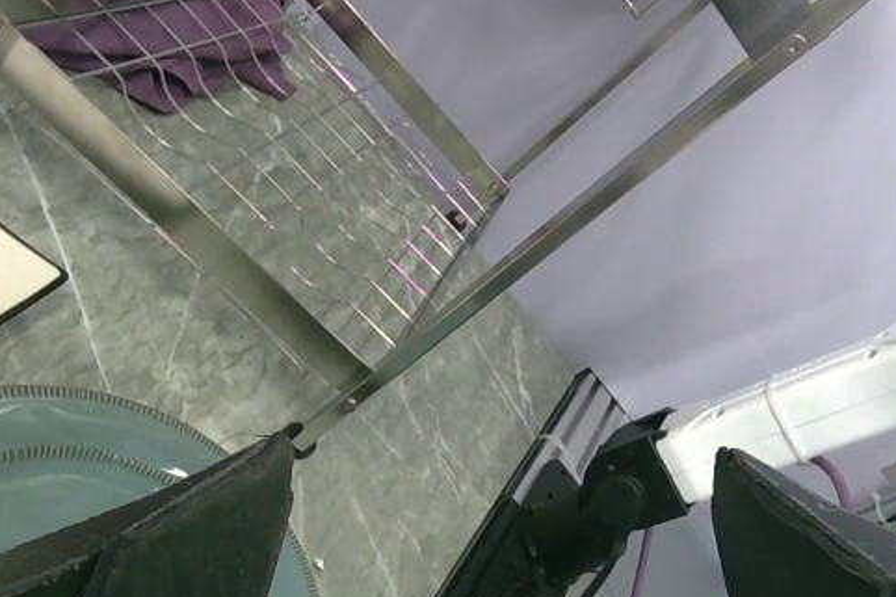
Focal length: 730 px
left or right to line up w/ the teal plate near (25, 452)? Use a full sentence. With the gripper as reference, the teal plate near (25, 452) sits to the left.
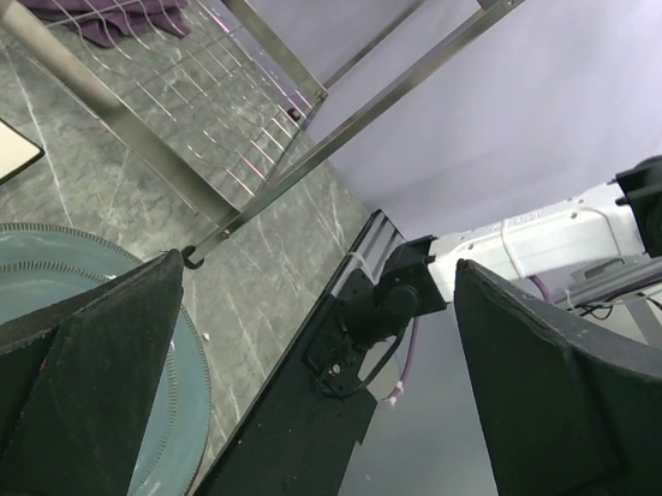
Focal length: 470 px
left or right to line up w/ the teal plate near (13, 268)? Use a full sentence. With the gripper as reference, the teal plate near (13, 268) sits to the left.
